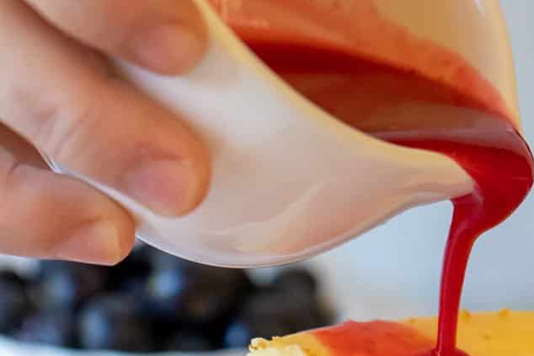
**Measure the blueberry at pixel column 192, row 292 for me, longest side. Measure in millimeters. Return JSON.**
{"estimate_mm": 18}

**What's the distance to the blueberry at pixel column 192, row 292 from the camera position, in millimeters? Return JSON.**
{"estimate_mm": 457}

